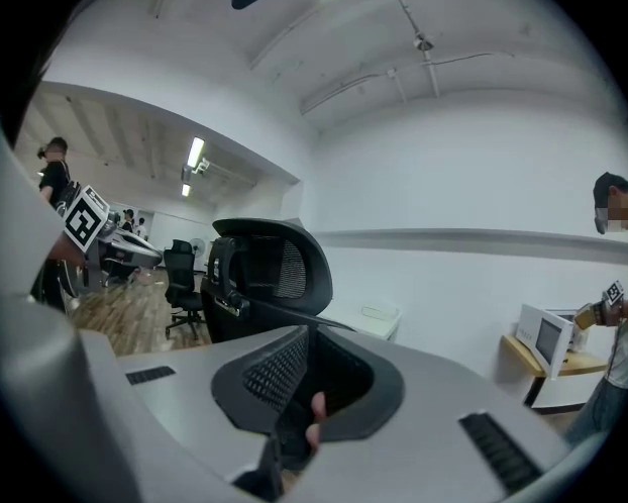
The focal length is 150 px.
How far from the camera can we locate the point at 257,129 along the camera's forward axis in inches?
54.44

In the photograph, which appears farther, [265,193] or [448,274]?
[265,193]

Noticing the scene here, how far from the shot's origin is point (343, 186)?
1.648 m

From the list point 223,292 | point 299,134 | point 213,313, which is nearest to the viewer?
point 223,292

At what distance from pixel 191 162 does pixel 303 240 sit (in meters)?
4.094

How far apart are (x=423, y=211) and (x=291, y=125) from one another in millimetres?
1906

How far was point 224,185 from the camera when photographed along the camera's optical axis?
4.348 metres

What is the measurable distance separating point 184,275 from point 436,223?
9.661 ft

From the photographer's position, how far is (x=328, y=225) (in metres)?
1.709

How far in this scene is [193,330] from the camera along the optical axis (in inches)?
58.35

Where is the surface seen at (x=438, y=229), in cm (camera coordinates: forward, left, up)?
(100.1, -98.3, 17.3)

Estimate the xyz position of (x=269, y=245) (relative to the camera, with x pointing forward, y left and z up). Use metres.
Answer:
(0.282, 0.085, 0.011)

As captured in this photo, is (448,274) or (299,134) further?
(299,134)

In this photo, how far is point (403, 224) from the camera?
117.4 centimetres

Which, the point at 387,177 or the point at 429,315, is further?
the point at 387,177

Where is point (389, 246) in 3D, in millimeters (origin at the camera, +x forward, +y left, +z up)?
(1361, -714, 44)

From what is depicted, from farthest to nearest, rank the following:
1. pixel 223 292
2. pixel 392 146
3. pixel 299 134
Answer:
pixel 299 134 > pixel 392 146 > pixel 223 292

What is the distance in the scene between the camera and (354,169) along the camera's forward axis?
5.164 feet

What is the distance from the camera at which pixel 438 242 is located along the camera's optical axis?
42.08 inches

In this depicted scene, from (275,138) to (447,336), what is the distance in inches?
103.34

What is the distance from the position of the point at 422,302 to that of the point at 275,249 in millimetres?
1341

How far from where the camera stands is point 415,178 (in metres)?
1.131

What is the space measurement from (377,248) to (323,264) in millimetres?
1313
